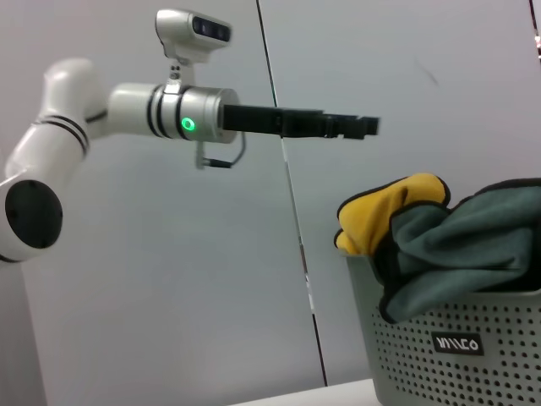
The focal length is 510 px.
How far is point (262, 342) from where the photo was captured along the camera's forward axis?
30.17 inches

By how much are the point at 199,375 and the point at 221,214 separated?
24.1 centimetres

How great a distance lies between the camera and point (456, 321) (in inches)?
19.30

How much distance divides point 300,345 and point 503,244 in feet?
1.327

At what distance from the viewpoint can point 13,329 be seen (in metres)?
0.755

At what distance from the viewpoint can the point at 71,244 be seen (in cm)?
74.7

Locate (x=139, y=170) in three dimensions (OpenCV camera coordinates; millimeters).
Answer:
(-199, -49, 747)

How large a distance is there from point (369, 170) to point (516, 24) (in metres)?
0.299

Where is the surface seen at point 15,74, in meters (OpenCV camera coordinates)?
(-0.365, -0.182, 0.725)

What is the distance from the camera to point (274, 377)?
768mm

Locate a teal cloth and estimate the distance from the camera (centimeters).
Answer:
(473, 245), 45.5 centimeters

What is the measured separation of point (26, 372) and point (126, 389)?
0.151 metres

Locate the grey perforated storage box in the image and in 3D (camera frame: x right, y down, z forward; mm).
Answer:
[456,356], at (174, 147, 498)

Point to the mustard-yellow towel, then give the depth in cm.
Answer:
(385, 216), 56.4 cm

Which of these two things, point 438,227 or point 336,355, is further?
point 336,355

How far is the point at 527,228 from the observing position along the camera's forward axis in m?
0.436

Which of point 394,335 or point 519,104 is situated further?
point 519,104

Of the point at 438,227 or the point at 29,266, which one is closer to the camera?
the point at 438,227

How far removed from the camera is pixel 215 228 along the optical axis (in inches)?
29.81

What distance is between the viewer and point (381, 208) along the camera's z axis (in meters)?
0.569
